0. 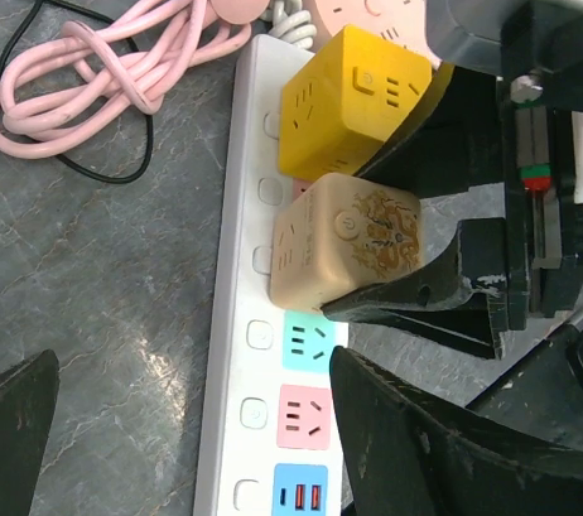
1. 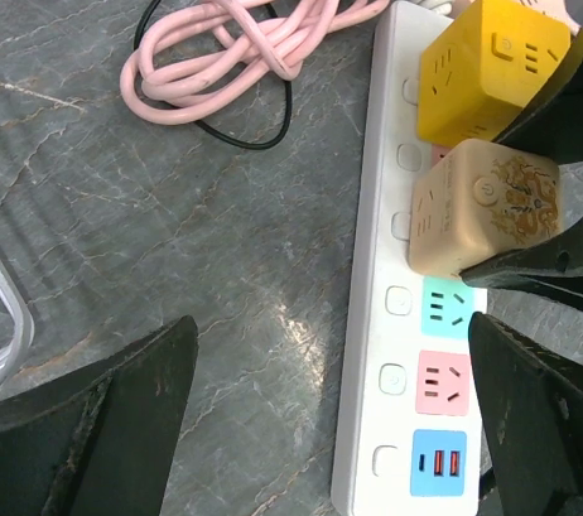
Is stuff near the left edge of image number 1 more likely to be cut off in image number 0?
yes
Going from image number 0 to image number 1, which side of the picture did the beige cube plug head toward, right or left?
right
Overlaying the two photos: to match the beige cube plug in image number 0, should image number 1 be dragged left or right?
left
